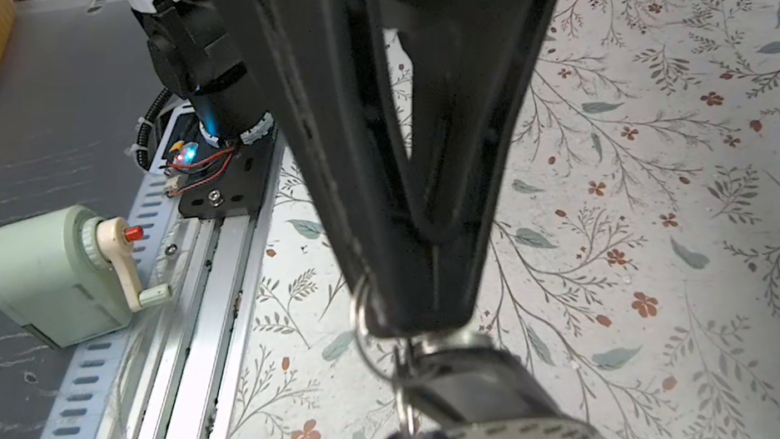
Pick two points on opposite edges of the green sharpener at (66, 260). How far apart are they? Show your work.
Actual size ≈ 9.0 cm
Endpoints: (50, 212), (93, 337)
Size in the image = sqrt((93 - 50)^2 + (337 - 212)^2) = 132 px
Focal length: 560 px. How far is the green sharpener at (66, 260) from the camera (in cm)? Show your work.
Distance from the camera = focal length * actual size / size in the image = 560 * 9.0 / 132 = 38.2 cm
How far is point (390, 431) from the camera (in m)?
0.337
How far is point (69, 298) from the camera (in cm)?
36.4
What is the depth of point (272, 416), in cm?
35.3
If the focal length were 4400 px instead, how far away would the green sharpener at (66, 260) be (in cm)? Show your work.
Distance from the camera = focal length * actual size / size in the image = 4400 * 9.0 / 132 = 300.0 cm
